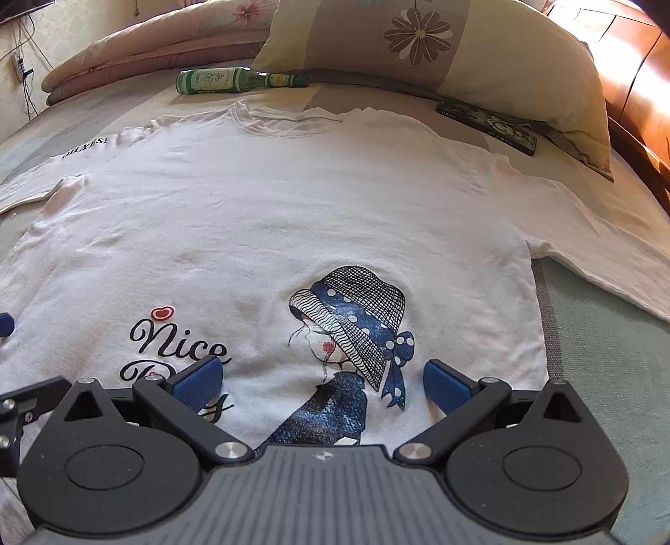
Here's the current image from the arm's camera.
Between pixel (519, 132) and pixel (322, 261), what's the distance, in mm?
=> 417mm.
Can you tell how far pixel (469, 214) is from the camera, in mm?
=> 228mm.
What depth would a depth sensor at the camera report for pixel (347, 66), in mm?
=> 435mm.
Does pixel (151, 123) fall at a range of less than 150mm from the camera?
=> No.
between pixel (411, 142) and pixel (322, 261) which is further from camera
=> Pixel (411, 142).
